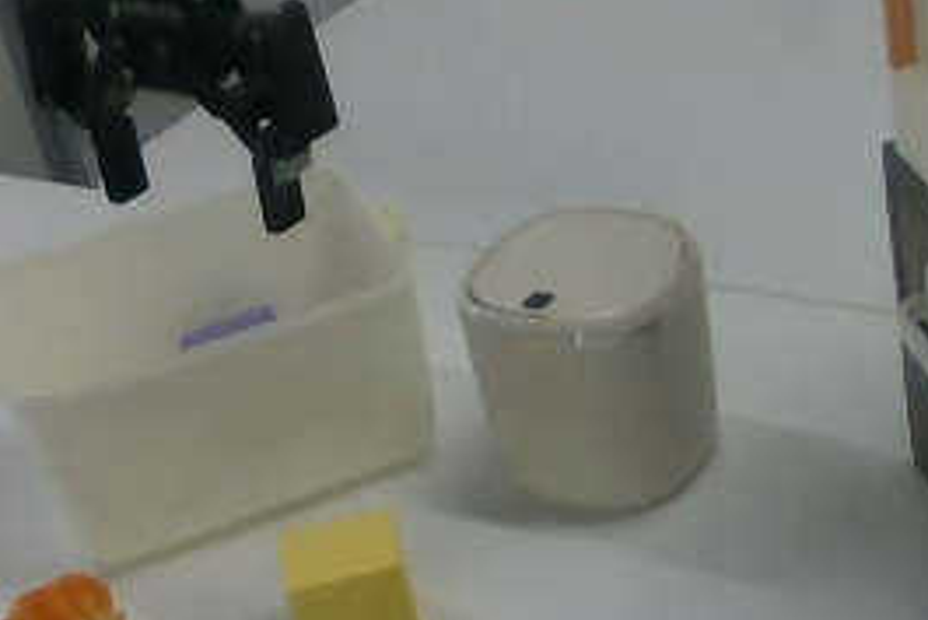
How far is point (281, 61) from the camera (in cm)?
89.7
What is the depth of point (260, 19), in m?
0.888
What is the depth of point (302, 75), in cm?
90.9
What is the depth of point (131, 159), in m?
0.989
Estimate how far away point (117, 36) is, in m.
0.920
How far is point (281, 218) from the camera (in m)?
0.946
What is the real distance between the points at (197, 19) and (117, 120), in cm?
9.8
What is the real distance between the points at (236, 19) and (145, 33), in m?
0.048
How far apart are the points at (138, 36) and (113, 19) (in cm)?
1.4
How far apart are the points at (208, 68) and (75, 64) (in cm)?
10.0
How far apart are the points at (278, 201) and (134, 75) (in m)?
0.084
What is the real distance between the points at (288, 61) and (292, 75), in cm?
0.8
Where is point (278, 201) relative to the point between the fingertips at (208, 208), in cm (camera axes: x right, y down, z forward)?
3.9, 0.0, -3.4
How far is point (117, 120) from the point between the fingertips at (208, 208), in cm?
5.8
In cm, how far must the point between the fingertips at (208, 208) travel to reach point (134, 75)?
7.1
